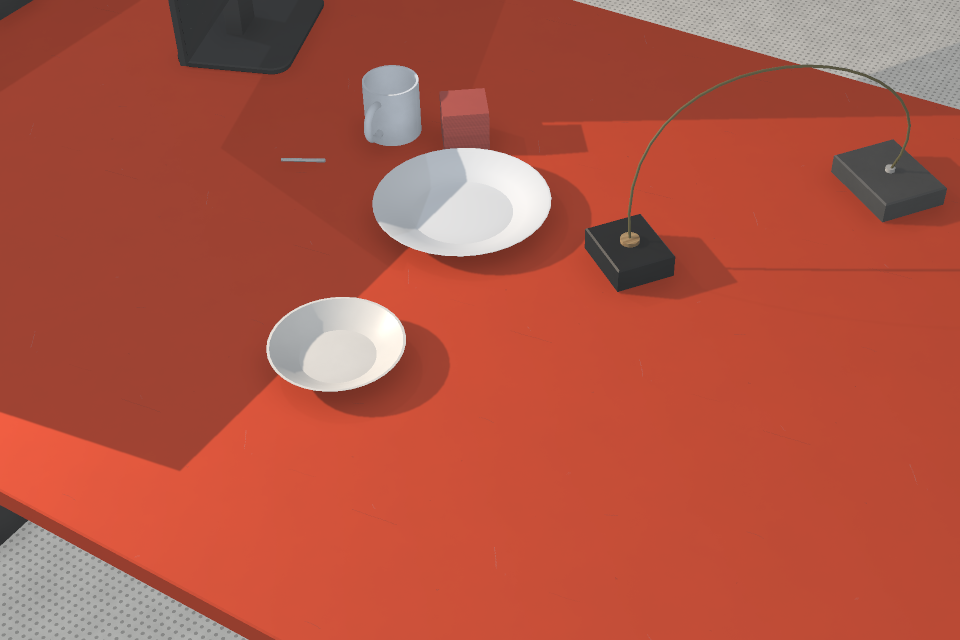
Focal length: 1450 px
Along the camera's viewing axis, the mug at (x=391, y=105) is 6.2ft out.
Measured from the camera, the block at (x=464, y=119) is 6.2ft away.
Between point (x=373, y=21) and the plate at (x=461, y=202), the greater distance from the camera belongs to point (x=373, y=21).
The photo places point (x=945, y=165) at a depth of 6.2ft.
The z-distance from the camera to point (x=203, y=50) is 6.9ft.
